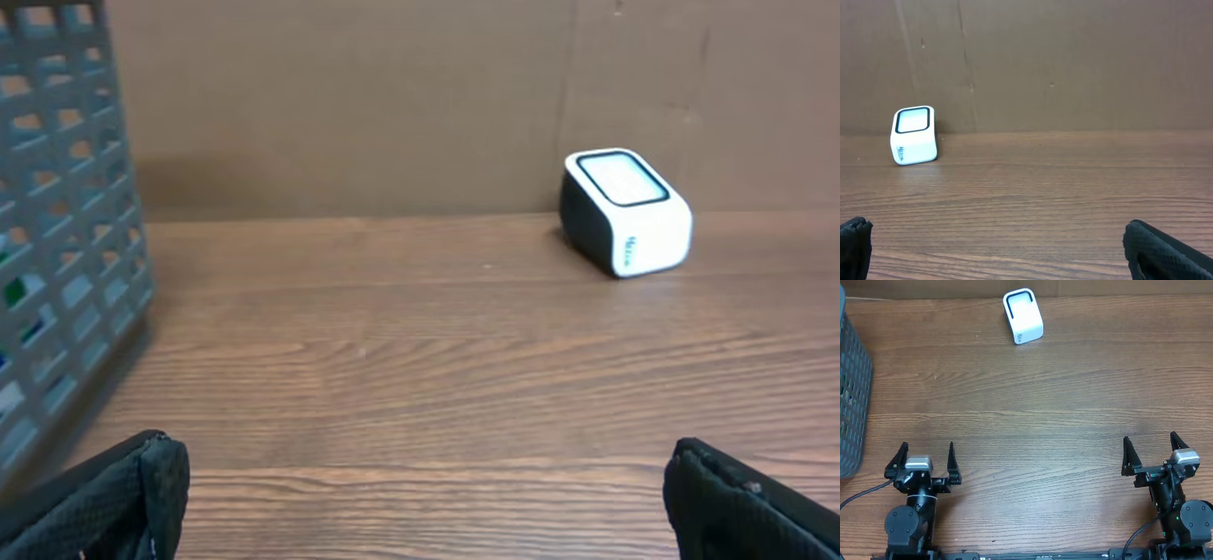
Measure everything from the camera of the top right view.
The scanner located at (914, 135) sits 51.6 centimeters from the camera.
